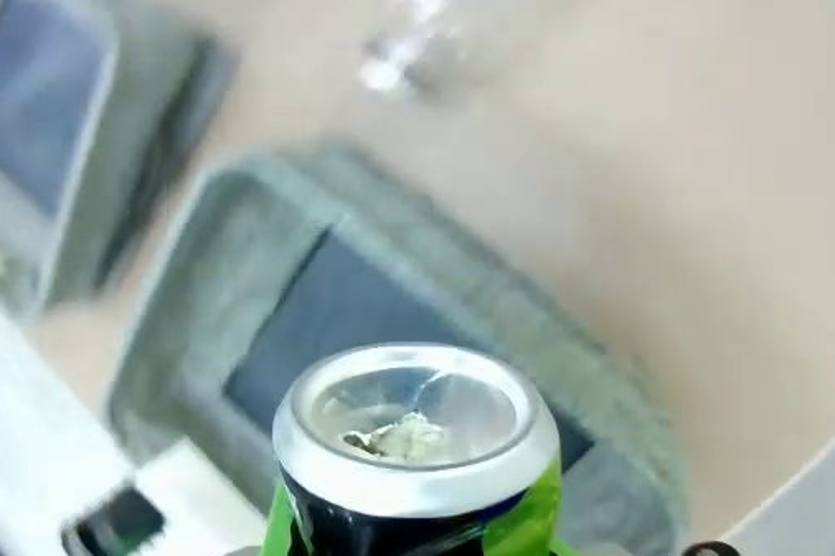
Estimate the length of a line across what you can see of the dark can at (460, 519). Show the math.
Real span ~ 4.8 cm
Opposite edges: (300, 528), (556, 515)
Span in pixels = sqrt((556 - 300)**2 + (528 - 515)**2) = 256 px
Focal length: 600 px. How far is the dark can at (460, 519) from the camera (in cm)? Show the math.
Distance = focal length * real span / span in pixels = 600 * 4.8 / 256 = 11.2 cm
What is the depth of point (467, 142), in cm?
31.9
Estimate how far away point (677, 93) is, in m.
0.276
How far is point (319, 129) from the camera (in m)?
0.341
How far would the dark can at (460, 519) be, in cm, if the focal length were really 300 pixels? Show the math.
Distance = focal length * real span / span in pixels = 300 * 4.8 / 256 = 5.6 cm
